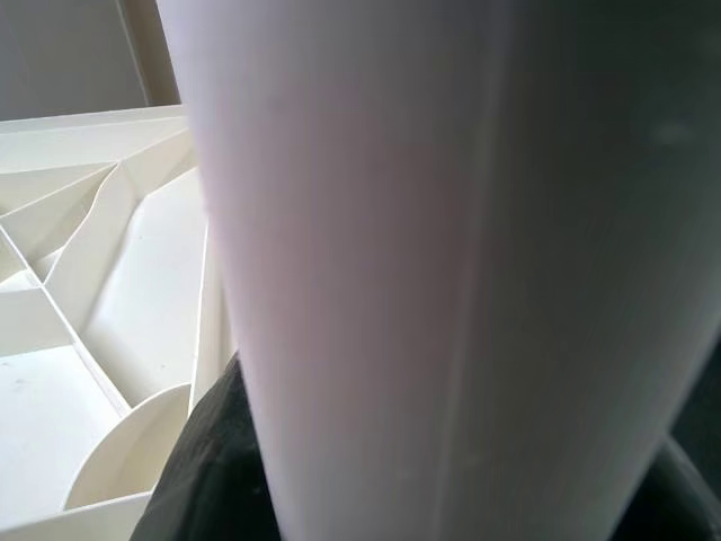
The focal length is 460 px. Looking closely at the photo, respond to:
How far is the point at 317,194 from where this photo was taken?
5.1 centimetres

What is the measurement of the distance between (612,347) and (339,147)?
40mm

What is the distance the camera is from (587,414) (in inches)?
2.28

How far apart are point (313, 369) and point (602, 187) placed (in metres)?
0.04

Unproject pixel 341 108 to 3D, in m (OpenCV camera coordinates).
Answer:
(-0.002, -0.016, 0.047)

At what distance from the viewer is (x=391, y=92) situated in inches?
1.79

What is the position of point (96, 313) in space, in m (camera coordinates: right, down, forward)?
(-0.138, 0.026, 0.239)

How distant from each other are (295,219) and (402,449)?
0.110 ft

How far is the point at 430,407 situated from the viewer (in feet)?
0.19

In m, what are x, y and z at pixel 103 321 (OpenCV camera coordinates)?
(-0.130, 0.029, 0.232)

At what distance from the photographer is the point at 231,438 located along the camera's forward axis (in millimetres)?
62

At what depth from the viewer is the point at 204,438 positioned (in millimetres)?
61

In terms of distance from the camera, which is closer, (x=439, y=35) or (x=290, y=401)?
(x=439, y=35)

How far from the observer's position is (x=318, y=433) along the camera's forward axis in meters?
0.06

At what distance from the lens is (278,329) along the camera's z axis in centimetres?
6.1

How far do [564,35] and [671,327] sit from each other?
3.8 centimetres

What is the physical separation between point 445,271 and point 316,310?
1.7 centimetres

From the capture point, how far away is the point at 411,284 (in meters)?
0.05

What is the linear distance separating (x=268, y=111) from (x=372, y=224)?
0.057 feet
